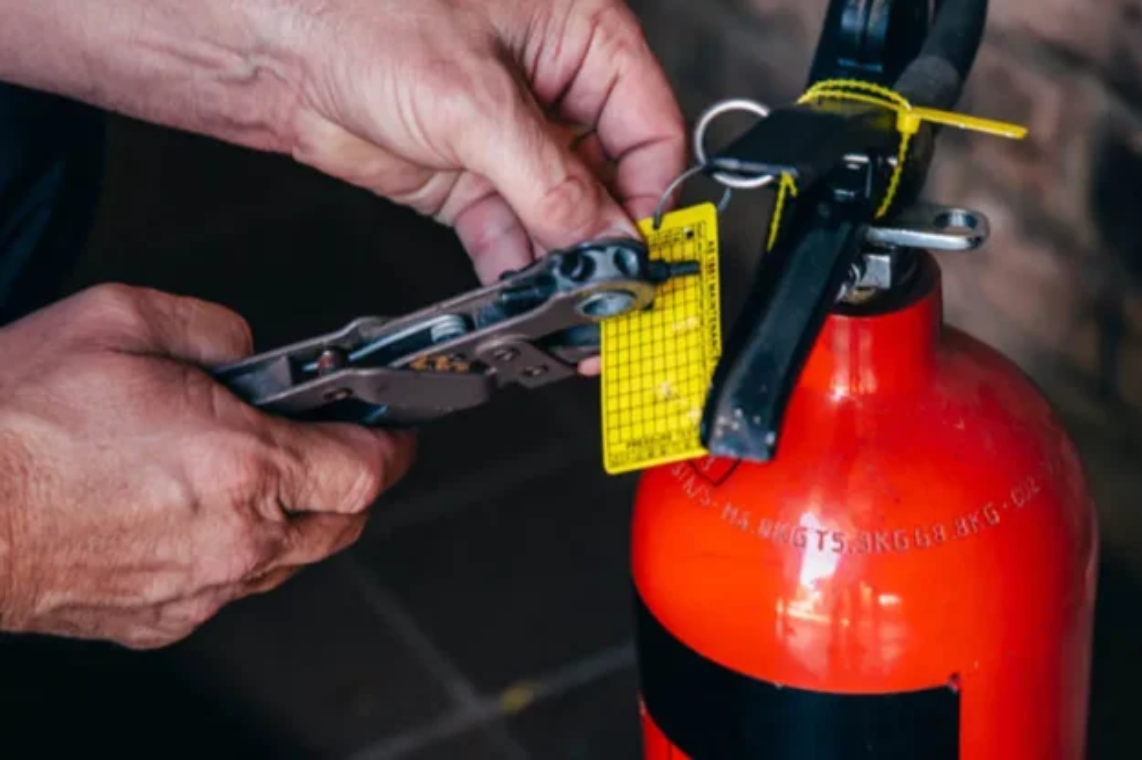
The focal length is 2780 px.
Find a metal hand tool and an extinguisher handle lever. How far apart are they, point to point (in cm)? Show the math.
Metal hand tool: at (459, 342), depth ~ 86.8 cm
Extinguisher handle lever: at (795, 267), depth ~ 82.1 cm
Offset in the image plane ~ 10.5 cm
Depth offset = 86.8 - 82.1 = 4.7 cm
Distance = sqrt(offset in the image plane**2 + depth offset**2) = sqrt(10.5**2 + 4.7**2) = 11.5 cm
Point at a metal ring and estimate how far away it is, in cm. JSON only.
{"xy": [702, 148], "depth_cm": 88.7}
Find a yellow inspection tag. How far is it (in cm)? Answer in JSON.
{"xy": [664, 351], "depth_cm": 86.2}
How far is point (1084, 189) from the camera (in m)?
1.329
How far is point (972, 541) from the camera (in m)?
0.870
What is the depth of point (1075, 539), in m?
0.899
